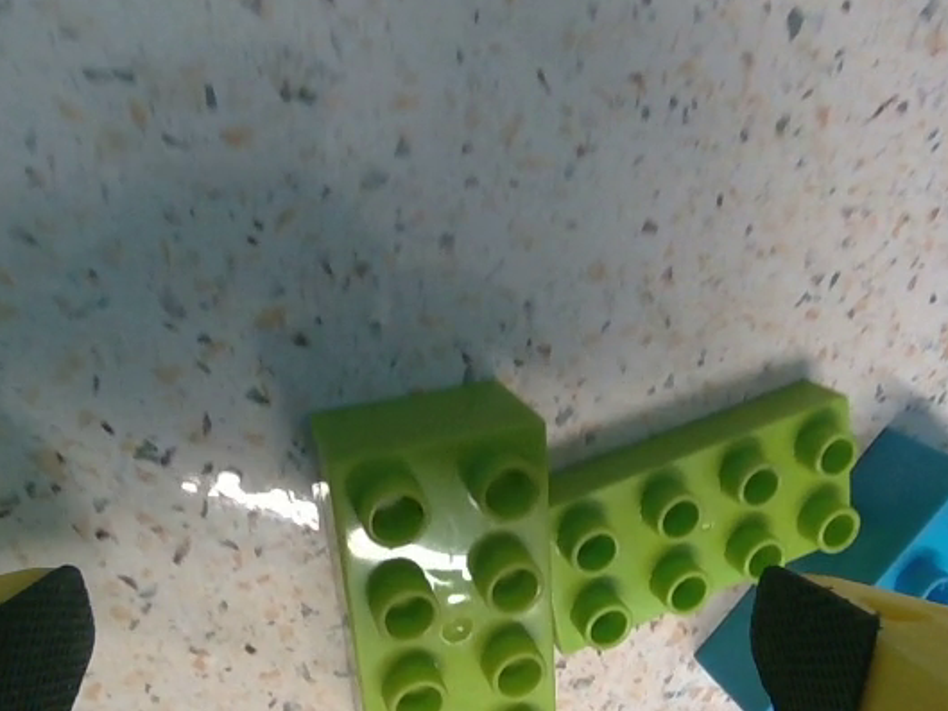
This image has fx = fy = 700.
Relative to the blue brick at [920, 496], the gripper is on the left.
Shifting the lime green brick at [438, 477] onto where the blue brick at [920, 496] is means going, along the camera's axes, 93 mm right, 10 mm down and 34 mm forward.
